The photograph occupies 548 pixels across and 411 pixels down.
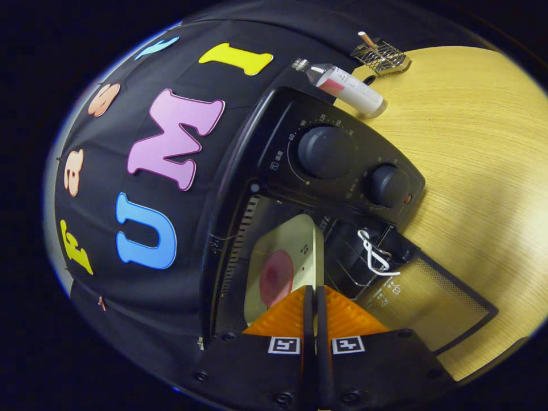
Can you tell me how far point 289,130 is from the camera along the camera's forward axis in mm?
99

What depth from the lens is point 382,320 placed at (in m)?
0.159

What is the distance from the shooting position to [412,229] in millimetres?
170

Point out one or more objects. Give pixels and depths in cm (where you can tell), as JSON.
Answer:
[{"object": "half-hidden plate", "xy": [286, 257]}, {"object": "pale wood-grain counter", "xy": [503, 170]}, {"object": "bottle", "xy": [345, 85], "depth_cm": 23.5}, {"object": "black toaster oven", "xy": [338, 165], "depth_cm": 10.3}, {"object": "small wire rack", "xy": [382, 56]}]

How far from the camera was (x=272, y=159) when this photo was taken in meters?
0.104

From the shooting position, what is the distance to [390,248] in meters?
0.145

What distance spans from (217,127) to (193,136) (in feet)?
0.301

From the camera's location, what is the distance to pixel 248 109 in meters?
0.577

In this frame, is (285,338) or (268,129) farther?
(268,129)

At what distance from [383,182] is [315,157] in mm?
56

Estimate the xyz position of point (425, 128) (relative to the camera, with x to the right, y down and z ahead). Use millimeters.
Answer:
(199, -129, 173)

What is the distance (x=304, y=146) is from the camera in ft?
0.327

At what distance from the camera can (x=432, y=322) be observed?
9.8 cm

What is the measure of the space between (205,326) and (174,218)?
57.0cm

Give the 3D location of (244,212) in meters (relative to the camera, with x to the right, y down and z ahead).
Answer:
(-0.018, 0.005, 0.115)

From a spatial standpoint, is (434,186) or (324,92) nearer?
(434,186)

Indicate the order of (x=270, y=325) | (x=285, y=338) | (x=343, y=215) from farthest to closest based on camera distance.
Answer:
(x=343, y=215) → (x=270, y=325) → (x=285, y=338)

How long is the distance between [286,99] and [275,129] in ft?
0.074
